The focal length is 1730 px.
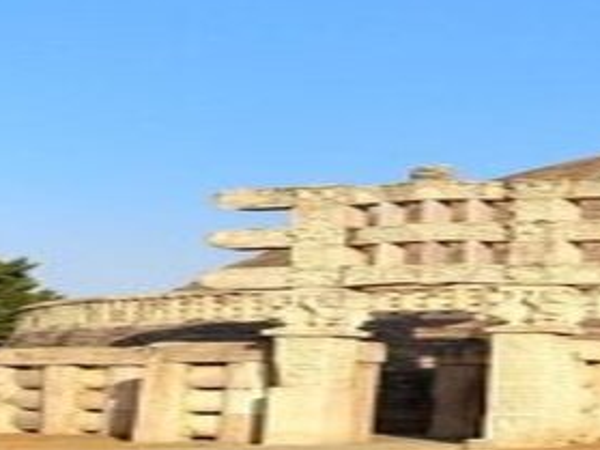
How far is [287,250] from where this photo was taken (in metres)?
30.2

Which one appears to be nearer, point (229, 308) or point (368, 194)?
point (368, 194)

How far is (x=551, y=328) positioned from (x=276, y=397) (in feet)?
14.0

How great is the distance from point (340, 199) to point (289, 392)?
3.92 metres

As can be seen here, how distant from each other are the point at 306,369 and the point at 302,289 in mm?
1651

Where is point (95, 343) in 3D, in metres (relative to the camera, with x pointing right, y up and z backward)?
(-4.61, -2.80, -42.93)

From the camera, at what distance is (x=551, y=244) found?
26514mm

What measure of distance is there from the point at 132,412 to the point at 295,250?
4026 millimetres

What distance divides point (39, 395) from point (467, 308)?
852 centimetres

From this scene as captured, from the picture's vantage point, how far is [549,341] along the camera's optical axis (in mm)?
25763

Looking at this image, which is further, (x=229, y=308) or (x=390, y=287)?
(x=229, y=308)

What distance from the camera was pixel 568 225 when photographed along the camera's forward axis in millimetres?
26603

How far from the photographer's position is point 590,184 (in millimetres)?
27014

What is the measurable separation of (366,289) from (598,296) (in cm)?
919

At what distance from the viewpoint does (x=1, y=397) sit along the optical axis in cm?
3395

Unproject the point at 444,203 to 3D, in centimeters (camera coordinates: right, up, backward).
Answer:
(235, 37, -2889)

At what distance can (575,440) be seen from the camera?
26.0 metres

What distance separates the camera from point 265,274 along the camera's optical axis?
94.9ft

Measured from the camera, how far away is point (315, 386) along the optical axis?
2704 centimetres

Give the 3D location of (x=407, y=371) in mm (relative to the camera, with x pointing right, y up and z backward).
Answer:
(2037, -2789, -33591)
